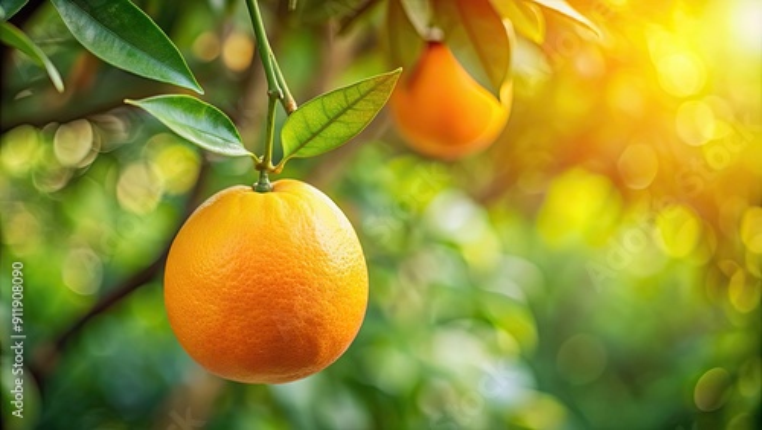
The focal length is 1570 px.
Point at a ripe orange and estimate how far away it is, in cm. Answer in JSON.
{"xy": [265, 284], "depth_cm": 57.6}
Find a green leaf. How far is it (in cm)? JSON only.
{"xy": [197, 122], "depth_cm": 57.1}
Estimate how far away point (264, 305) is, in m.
0.578
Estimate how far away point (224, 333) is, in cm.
58.0
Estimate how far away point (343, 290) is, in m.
0.590
